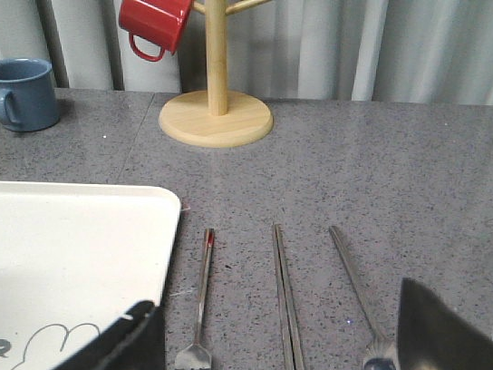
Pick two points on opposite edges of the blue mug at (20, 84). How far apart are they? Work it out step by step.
True size ≈ 9.2 cm
Endpoints: (16, 58), (29, 131)
Size in pixels = √((29 − 16)² + (131 − 58)²) = 74 px
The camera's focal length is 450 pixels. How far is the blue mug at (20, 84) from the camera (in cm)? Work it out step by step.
Depth = focal length × true size ÷ size in pixels = 450 × 9.2 ÷ 74 = 55.9 cm
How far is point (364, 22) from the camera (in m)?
0.622
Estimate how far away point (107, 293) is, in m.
0.352
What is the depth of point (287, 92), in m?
0.688
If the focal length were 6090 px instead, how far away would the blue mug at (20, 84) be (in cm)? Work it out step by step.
Depth = focal length × true size ÷ size in pixels = 6090 × 9.2 ÷ 74 = 757.1 cm
